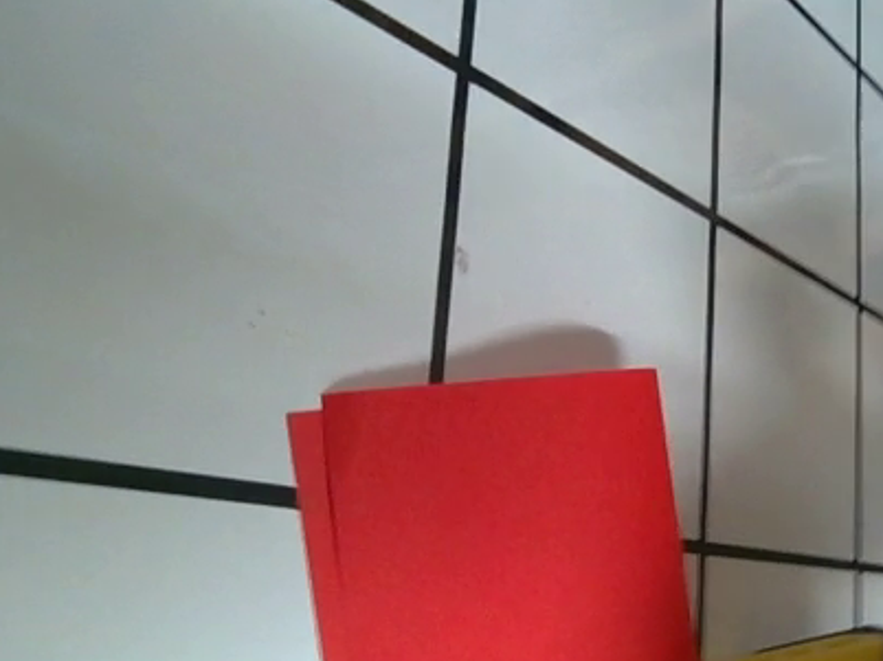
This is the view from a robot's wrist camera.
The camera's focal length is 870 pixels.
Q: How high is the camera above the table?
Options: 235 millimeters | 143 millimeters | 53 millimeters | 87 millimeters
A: 143 millimeters
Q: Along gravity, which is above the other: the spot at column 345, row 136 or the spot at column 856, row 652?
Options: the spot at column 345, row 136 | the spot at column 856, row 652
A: the spot at column 856, row 652
